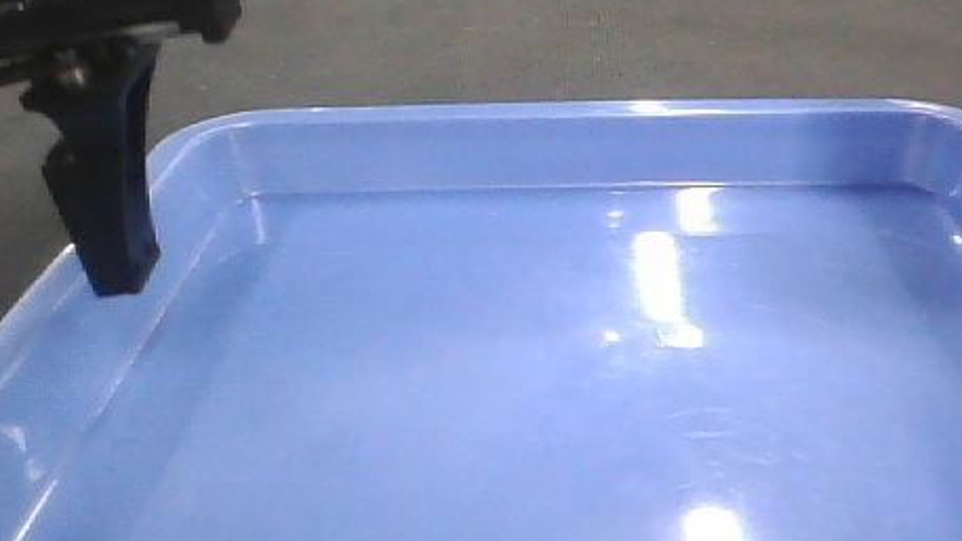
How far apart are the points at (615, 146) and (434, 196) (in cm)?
7.7
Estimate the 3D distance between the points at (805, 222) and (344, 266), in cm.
17.5
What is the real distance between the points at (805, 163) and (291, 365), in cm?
22.2
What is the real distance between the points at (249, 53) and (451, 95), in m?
0.15
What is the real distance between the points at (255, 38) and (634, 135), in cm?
32.2
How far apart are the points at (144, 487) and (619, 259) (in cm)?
17.6
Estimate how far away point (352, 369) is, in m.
0.32
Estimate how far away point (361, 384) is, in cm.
31.0
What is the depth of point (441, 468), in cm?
27.5
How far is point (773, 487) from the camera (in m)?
0.27
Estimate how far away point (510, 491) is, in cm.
26.7
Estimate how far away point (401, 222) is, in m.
0.41
